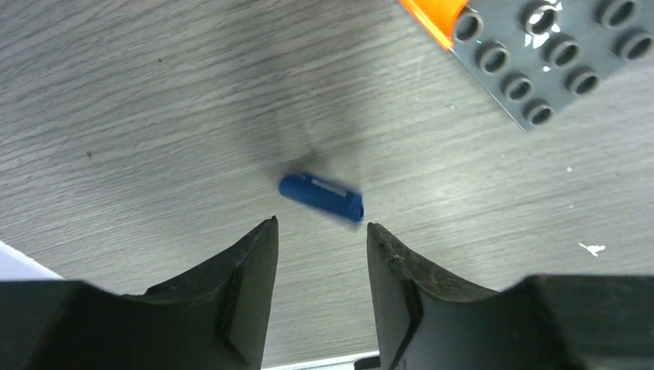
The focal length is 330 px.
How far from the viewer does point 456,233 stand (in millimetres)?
189

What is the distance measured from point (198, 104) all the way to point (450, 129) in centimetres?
10.3

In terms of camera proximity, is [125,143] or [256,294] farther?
[125,143]

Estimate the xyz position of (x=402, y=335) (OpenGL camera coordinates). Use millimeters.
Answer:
(19, -38, -84)

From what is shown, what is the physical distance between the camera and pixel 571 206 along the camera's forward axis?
0.176 meters

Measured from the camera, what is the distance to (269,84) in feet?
0.407

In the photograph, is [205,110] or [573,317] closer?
[573,317]

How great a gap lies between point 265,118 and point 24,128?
0.099 meters

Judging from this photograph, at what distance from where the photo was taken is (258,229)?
0.130 meters

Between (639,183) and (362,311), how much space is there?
184mm

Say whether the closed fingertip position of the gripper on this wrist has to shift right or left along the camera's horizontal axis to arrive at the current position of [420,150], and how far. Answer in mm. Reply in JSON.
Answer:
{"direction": "right", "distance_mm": 44}

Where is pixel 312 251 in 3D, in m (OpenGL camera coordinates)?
(-0.008, -0.038, -0.198)

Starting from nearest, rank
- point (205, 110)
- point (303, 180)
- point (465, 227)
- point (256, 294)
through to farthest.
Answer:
1. point (256, 294)
2. point (205, 110)
3. point (303, 180)
4. point (465, 227)

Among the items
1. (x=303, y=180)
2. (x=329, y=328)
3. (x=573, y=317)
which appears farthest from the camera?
(x=329, y=328)

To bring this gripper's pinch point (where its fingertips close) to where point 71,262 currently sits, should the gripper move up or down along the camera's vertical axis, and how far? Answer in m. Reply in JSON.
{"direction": "down", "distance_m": 0.028}

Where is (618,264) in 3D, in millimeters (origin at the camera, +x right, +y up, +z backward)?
(193, -51, -217)

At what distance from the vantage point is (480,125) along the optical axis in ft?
0.456

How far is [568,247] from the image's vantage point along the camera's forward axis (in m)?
0.202

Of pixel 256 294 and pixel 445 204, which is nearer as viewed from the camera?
pixel 256 294

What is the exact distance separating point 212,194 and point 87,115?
60 mm

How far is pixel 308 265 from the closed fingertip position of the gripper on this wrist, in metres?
0.067

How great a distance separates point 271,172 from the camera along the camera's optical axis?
154 mm

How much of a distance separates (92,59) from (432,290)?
0.132 m

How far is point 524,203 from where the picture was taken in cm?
17.4

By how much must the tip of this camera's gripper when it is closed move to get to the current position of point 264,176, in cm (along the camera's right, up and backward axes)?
(-2.7, 2.3, -0.6)

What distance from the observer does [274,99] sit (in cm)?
12.8

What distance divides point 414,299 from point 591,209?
6.40 inches
